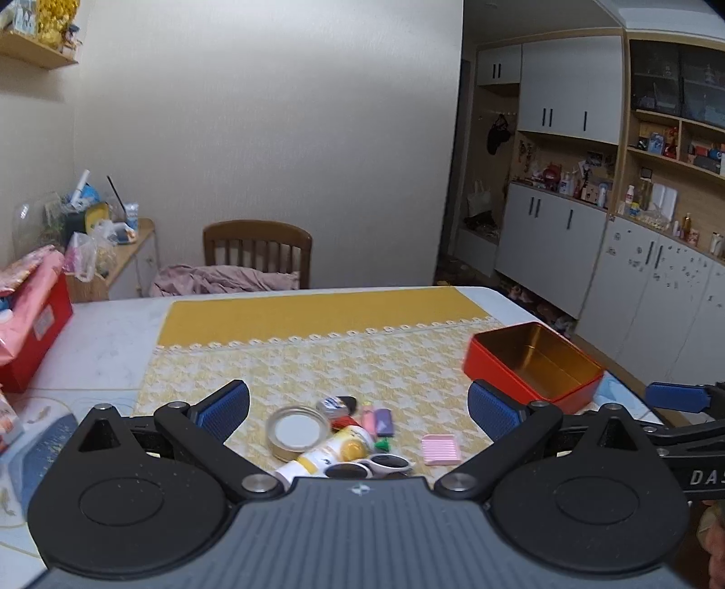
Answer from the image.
Relative to the camera, the point at (559, 370) sits at a depth of 53.2cm.
The yellow-white tube seen at (329, 456) is at a depth of 31.1cm.
The distance from the yellow-white tube seen at (329, 456) to the round tin lid seen at (297, 429) is 7.2cm.
From where the picture was taken, the point at (516, 321) is about 72.1cm away.
The round tin lid seen at (297, 429) sits 37.0cm from the camera.
